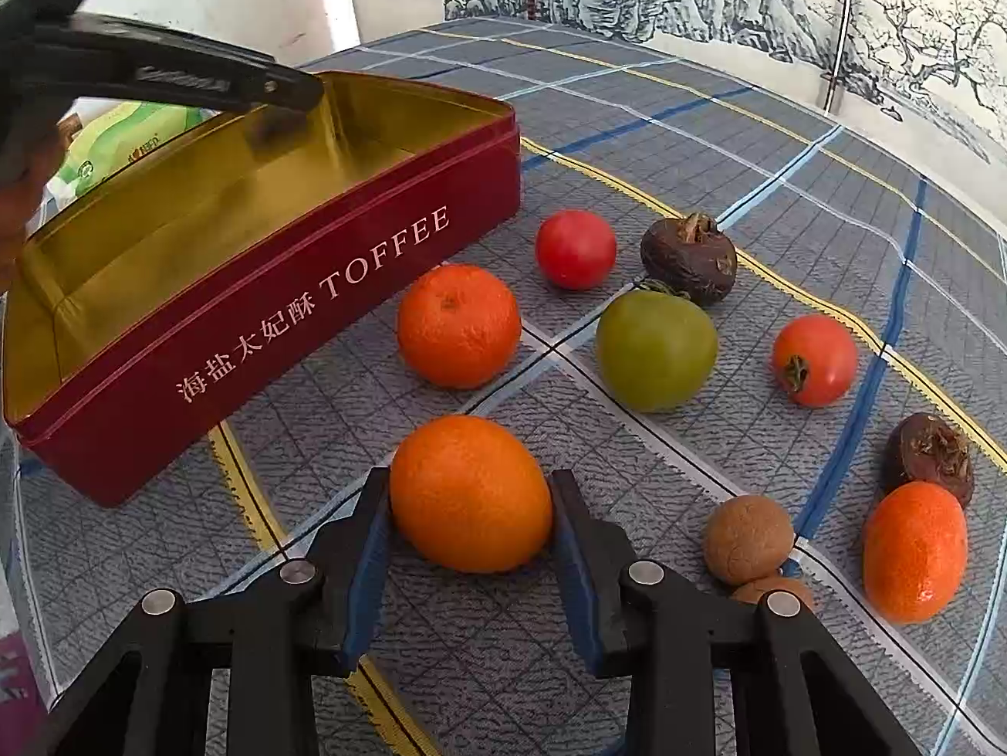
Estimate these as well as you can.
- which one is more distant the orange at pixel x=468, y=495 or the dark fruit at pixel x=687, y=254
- Probably the dark fruit.
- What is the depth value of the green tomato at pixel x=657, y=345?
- Depth: 12.6 cm.
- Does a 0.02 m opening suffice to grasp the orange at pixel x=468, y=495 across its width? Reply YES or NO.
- NO
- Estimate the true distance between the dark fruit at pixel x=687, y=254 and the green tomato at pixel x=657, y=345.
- Roughly 5.7 cm.
